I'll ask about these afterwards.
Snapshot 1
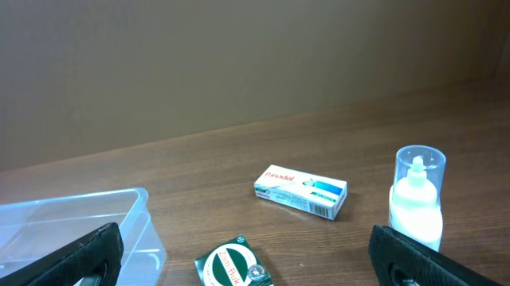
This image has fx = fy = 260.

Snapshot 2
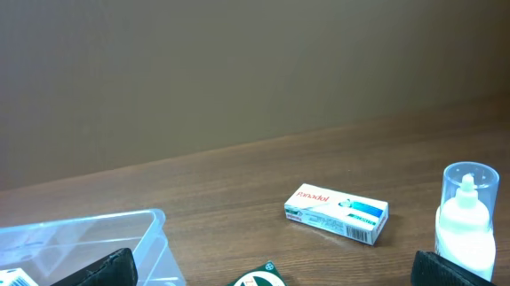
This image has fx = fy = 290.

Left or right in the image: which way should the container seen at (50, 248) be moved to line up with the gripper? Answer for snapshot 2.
right
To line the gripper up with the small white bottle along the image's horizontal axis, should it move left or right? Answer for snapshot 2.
right
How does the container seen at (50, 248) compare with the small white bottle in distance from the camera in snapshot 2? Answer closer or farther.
farther
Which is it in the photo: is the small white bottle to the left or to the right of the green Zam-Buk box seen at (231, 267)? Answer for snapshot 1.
right
